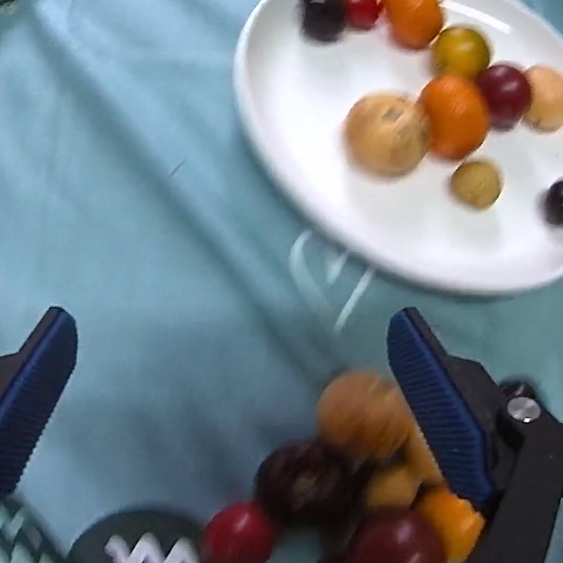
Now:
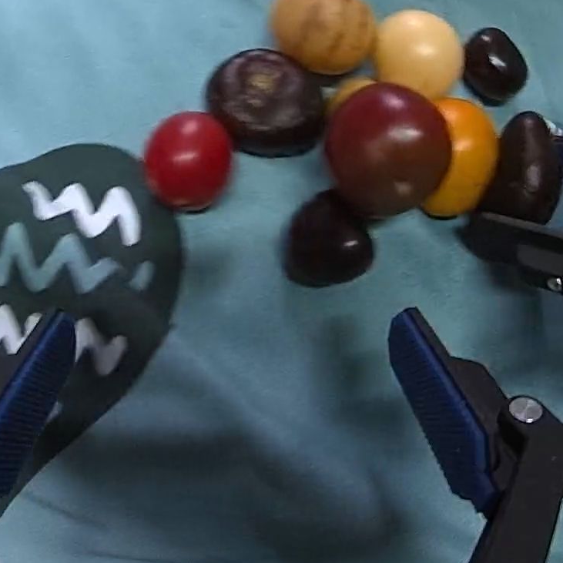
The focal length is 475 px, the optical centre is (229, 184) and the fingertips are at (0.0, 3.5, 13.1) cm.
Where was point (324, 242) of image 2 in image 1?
out of view
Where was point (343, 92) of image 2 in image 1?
[373, 488]
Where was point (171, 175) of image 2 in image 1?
[226, 548]
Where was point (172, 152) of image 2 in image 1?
[228, 534]
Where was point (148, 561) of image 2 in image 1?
out of view
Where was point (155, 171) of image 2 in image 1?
[213, 544]
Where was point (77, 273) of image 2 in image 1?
out of view
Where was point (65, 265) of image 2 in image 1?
out of view
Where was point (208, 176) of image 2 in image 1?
[256, 550]
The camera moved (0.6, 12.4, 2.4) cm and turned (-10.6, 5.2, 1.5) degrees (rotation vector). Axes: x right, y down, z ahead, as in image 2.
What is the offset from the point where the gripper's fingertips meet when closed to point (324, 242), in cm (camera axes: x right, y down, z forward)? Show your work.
In image 1: out of view, so can't triangulate
Depth by eye ~ 14.1 cm
Right of the camera = (x - centre x) * depth / focal length = (324 - 229) * 14.1 / 475 = 2.8 cm
Down from the camera = (y - centre y) * depth / focal length = (242 - 184) * 14.1 / 475 = 1.7 cm
From the fingertips = (right, down, depth) - fingertips = (2.8, 1.7, 14.1) - (0.0, 3.5, 13.1) = (2.8, -1.8, 1.0) cm
If I closed now, would that point be between the fingertips? maybe
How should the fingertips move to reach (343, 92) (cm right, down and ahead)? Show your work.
In image 1: (373, 488)
Lens distortion: too large to triangulate
Depth by eye ~ 16.1 cm
Right of the camera ~ 4.0 cm
Down from the camera ~ -3.2 cm
From the fingertips = (right, down, depth) - fingertips = (4.0, -3.2, 16.1) - (0.0, 3.5, 13.1) = (4.0, -6.7, 3.0) cm
If I closed now, would that point be between the fingertips? no
